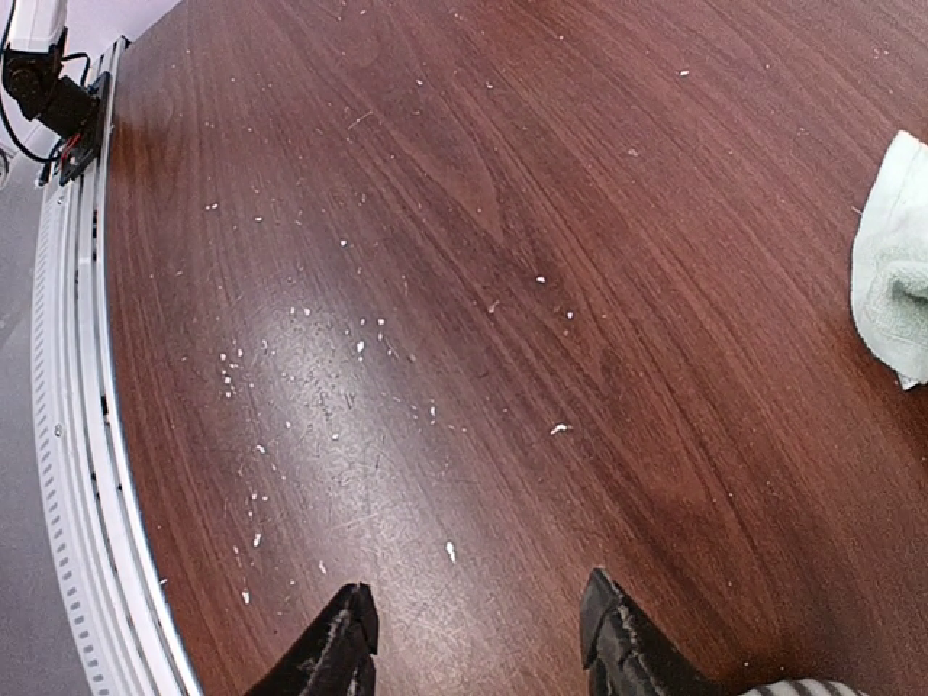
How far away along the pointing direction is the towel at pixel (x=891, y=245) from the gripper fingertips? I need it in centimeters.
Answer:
9.9
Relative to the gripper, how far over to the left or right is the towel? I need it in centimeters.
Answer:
18.1 to the right
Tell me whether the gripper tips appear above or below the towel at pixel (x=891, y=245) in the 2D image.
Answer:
below
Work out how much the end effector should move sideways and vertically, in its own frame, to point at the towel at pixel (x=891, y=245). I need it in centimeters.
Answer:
18.1 to the right; 6.4 up
